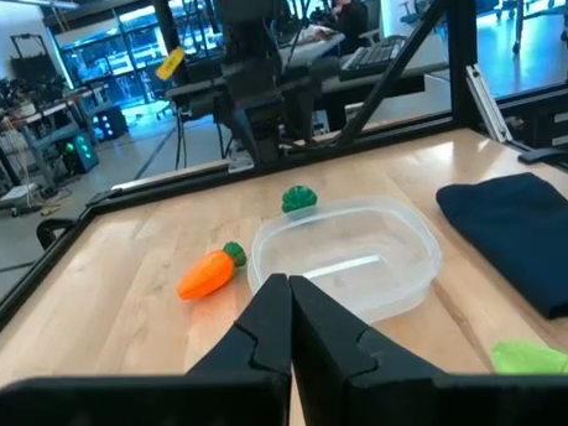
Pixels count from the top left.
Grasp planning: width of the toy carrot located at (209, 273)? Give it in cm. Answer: 3.8
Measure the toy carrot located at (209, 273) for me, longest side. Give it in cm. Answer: 9.1
